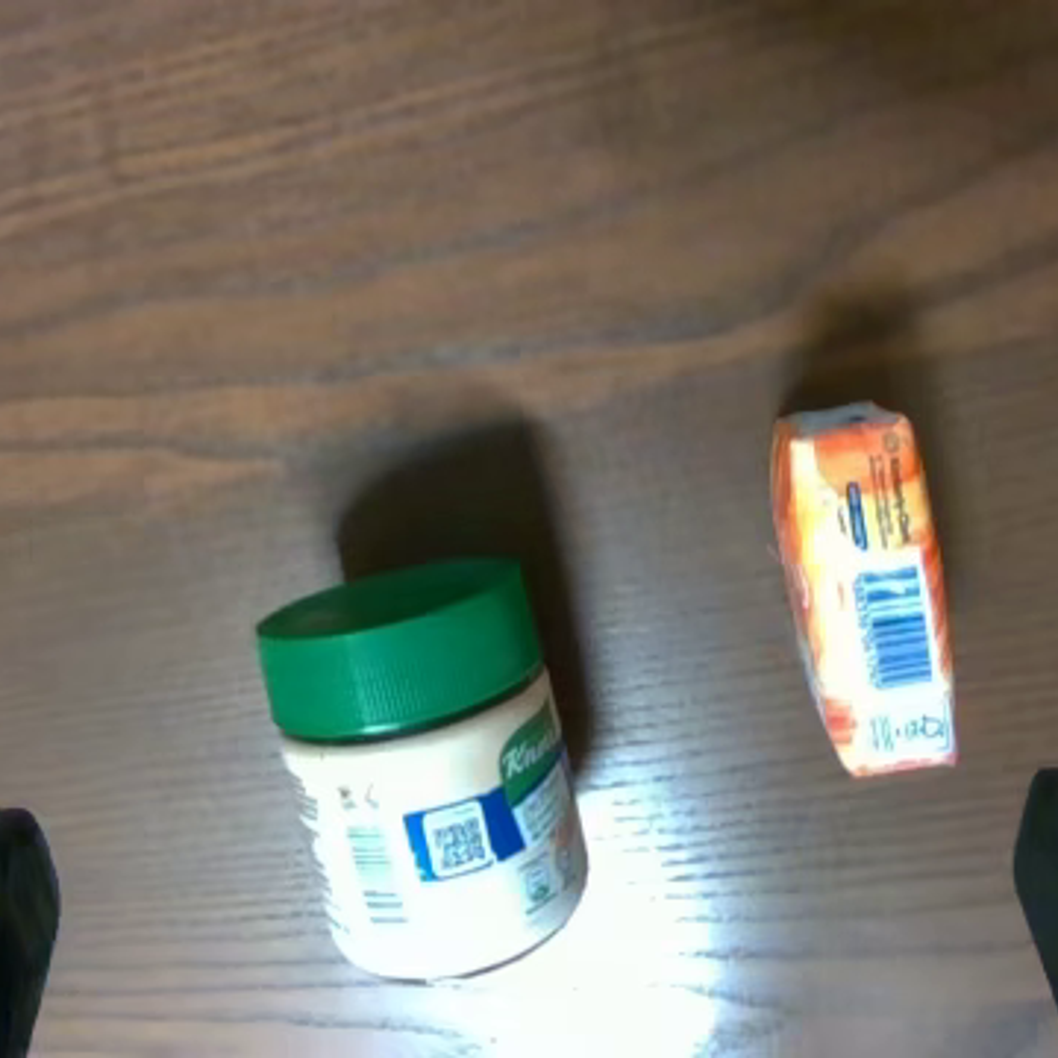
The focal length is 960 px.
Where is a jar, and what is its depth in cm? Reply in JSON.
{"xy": [398, 656], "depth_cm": 20.1}
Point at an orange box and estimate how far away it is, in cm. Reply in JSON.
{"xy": [856, 533], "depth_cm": 19.2}
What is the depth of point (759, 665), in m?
0.254
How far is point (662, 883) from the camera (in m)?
0.269
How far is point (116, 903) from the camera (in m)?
0.297
